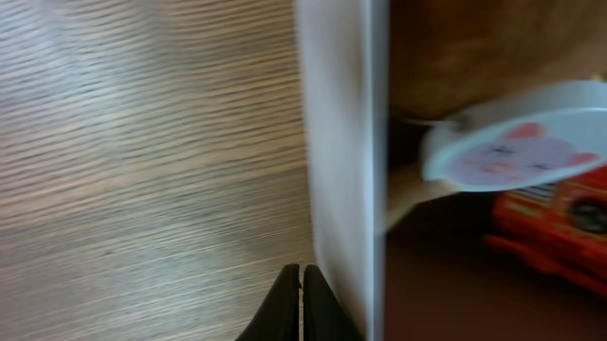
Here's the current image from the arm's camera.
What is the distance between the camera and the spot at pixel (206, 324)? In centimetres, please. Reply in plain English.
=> The photo places the spot at pixel (206, 324) at a depth of 16.8 centimeters.
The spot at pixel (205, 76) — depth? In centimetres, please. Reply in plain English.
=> Measured from the camera, the spot at pixel (205, 76) is 12.5 centimeters away.
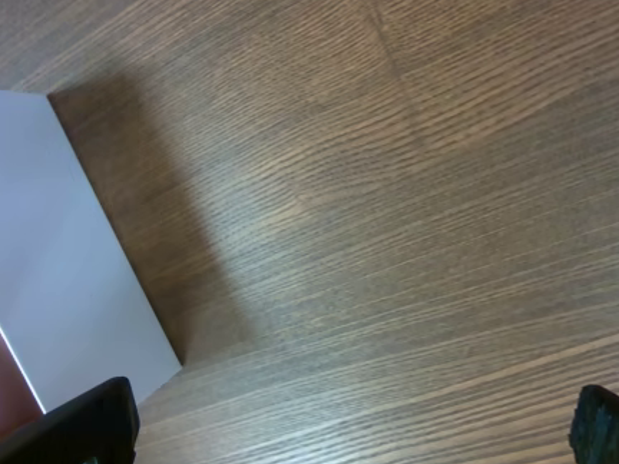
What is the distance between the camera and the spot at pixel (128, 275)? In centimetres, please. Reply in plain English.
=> The photo places the spot at pixel (128, 275) at a depth of 30.0 centimeters.
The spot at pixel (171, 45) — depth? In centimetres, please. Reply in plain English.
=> Measured from the camera, the spot at pixel (171, 45) is 26.8 centimeters away.
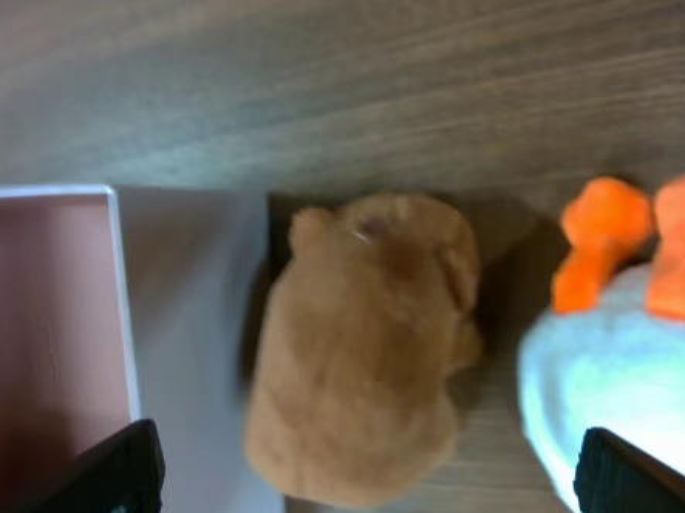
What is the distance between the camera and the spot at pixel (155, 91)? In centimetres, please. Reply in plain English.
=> The photo places the spot at pixel (155, 91) at a depth of 25.9 centimeters.
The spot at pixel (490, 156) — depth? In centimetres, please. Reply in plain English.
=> Measured from the camera, the spot at pixel (490, 156) is 20.2 centimeters away.
